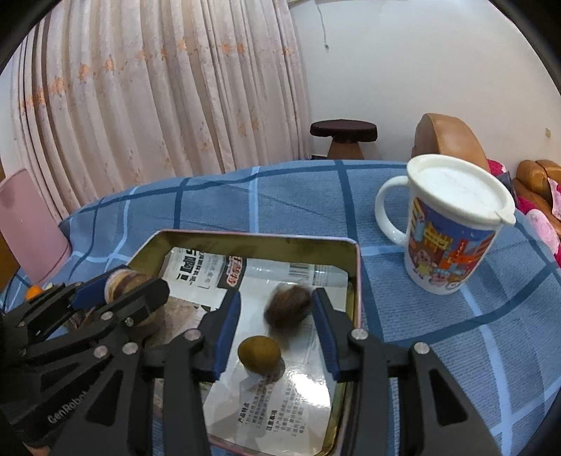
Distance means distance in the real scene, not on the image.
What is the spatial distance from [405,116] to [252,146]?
1567 mm

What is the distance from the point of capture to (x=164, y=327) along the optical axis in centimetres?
16.5

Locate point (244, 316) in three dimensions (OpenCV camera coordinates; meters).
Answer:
(-0.023, 0.063, 0.167)

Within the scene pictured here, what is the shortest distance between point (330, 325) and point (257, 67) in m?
2.00

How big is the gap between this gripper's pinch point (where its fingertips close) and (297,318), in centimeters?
3.3

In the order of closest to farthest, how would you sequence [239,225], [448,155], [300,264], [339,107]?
[300,264], [239,225], [448,155], [339,107]

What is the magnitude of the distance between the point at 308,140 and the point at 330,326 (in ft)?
8.23

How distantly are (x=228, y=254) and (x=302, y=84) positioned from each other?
2.34 meters

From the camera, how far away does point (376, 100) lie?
5.469 ft

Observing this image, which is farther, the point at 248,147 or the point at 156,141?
the point at 248,147

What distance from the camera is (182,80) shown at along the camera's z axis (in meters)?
0.93

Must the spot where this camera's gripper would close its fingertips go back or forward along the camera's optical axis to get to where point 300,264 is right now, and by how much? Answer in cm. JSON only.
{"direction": "forward", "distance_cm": 5.9}

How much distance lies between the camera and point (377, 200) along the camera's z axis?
0.18m

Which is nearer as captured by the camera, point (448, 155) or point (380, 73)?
point (448, 155)

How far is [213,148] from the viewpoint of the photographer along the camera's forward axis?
1.27m

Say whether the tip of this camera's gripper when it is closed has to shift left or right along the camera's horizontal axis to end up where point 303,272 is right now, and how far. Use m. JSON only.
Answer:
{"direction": "right", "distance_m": 0.026}

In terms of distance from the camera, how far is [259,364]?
117mm

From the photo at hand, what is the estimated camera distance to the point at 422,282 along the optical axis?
15.4cm

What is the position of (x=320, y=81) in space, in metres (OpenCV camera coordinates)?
(0.514, -1.736, 1.838)

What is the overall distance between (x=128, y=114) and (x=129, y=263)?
1.17 m

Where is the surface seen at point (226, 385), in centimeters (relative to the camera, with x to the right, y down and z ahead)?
(-3.2, 10.0, 12.1)

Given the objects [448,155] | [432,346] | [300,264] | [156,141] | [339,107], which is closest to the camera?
[432,346]

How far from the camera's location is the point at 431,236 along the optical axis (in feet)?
0.40

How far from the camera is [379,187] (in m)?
0.21

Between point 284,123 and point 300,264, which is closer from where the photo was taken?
point 300,264

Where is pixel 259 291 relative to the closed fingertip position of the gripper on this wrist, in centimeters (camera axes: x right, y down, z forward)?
(-1.3, 0.9, 5.5)

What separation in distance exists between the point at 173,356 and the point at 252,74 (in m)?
1.92
